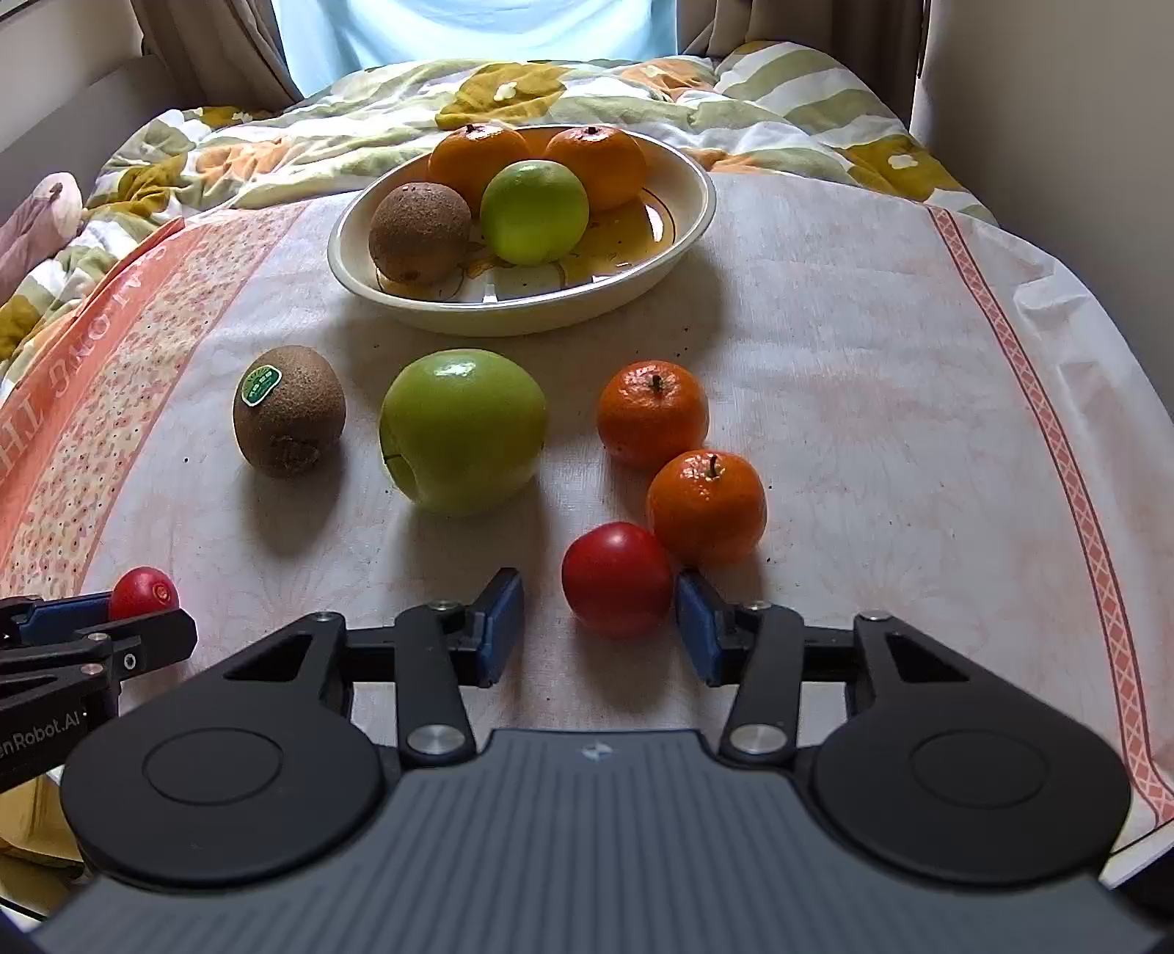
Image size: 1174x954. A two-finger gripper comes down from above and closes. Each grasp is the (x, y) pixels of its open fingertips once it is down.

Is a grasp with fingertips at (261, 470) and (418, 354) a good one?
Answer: No

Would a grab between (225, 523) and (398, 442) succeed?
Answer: No

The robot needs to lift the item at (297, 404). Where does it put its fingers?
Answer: [[235, 483], [366, 380]]

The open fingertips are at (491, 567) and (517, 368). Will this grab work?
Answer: Yes

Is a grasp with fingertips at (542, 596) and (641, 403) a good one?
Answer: No

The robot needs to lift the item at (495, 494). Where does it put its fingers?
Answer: [[352, 459], [601, 446]]

